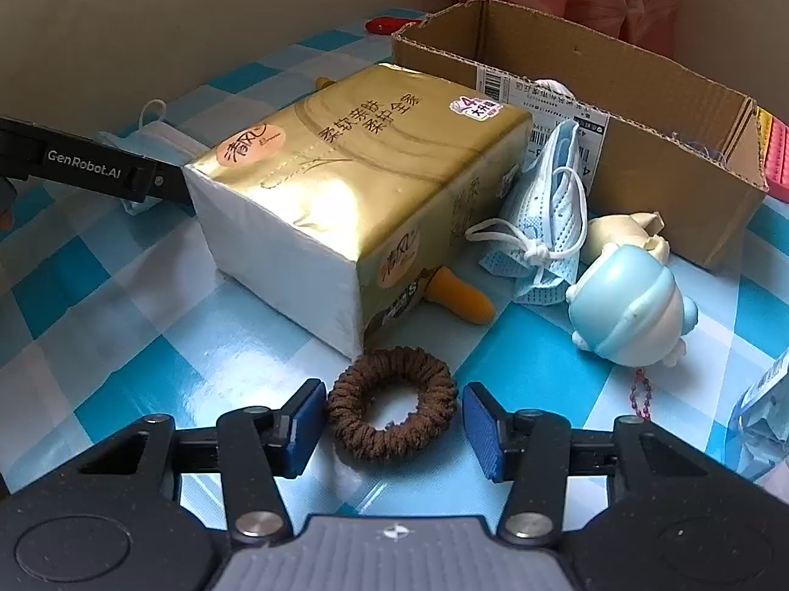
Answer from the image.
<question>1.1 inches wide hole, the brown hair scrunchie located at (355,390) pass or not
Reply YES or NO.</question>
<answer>NO</answer>
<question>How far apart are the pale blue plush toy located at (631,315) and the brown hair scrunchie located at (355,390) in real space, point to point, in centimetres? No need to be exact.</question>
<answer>10</answer>
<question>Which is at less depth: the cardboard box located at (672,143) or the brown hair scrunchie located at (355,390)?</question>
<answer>brown hair scrunchie</answer>
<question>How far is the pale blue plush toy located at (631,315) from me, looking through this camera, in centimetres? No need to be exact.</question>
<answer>15</answer>
